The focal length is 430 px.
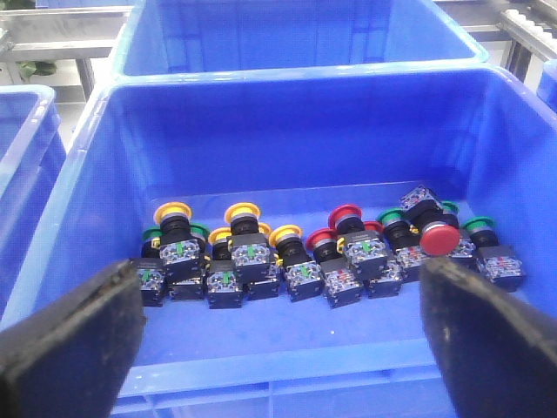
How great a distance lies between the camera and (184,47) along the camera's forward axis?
739mm

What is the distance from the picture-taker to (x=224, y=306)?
424 millimetres

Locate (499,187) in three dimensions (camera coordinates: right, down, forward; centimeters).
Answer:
(23.8, -0.2, 46.3)

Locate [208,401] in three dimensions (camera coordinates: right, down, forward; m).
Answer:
(-0.039, 0.115, 0.234)

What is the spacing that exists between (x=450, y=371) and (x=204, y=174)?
0.449m

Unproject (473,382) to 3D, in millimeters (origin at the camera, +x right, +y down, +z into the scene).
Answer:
(38, 38, 85)

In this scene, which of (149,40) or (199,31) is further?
(199,31)

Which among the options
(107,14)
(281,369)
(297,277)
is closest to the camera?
(281,369)

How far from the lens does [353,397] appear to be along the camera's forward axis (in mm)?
258

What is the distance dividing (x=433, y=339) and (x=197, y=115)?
0.403 meters

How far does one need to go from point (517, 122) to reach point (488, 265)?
14.4 cm

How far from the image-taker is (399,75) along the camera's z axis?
45.8 centimetres

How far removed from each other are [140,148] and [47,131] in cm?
9.6

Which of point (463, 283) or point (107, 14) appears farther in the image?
point (107, 14)

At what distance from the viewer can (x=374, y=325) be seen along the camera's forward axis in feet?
1.356

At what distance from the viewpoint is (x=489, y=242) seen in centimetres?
44.9

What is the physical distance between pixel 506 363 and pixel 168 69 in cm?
74.1

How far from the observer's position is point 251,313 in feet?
1.390

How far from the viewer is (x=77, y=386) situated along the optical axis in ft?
0.248

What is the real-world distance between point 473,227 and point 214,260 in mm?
279

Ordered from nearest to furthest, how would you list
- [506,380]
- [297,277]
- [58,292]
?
[506,380], [58,292], [297,277]

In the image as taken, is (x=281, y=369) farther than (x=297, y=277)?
No

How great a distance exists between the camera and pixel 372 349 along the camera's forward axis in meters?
0.228
